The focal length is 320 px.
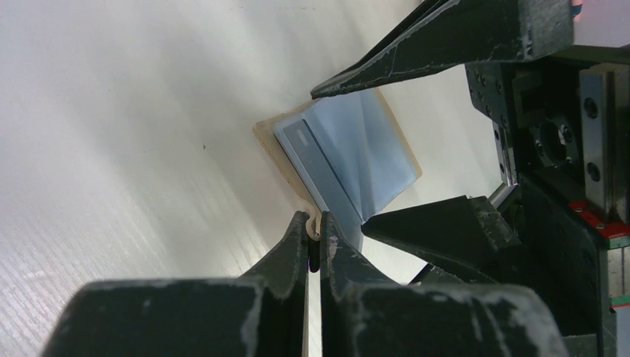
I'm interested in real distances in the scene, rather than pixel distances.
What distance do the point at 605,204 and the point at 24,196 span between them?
9.31 inches

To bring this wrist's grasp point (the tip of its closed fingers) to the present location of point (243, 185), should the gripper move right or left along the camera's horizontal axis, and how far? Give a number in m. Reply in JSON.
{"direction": "left", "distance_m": 0.048}

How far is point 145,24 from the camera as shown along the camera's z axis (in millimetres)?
191

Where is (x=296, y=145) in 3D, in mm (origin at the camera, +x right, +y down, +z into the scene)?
(-16, -23, 219)

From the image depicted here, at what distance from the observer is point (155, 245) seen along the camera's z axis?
0.18 m

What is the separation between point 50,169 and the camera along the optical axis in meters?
0.16

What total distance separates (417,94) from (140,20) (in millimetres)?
229

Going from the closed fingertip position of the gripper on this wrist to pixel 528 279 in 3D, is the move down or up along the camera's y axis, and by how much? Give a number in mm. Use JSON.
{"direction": "down", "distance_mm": 23}

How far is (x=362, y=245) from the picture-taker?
9.67 inches

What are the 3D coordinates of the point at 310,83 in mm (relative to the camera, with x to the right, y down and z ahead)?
(-7, -73, 244)

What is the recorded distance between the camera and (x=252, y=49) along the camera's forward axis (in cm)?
22.4

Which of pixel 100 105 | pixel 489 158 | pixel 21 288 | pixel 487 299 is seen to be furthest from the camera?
pixel 489 158

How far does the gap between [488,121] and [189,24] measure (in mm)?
312

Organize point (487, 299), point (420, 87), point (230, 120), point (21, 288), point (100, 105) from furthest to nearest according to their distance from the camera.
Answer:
1. point (420, 87)
2. point (230, 120)
3. point (100, 105)
4. point (21, 288)
5. point (487, 299)

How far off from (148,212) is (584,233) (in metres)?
0.20

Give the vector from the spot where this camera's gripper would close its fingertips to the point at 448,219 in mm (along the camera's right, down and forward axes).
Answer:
(75, 4, 33)

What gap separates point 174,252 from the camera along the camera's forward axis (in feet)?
0.60

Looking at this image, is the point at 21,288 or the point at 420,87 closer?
the point at 21,288

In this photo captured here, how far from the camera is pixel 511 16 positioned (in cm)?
8.5

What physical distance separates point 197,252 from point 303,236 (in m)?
0.11

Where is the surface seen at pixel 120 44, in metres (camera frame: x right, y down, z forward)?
(-0.115, -0.077, 0.183)

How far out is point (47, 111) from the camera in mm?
163

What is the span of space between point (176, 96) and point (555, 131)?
19.7 cm

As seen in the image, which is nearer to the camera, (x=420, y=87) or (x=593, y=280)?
(x=593, y=280)

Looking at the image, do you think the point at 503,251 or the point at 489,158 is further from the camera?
the point at 489,158

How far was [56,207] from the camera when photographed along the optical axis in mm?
159

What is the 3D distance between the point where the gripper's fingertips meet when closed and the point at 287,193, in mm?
77
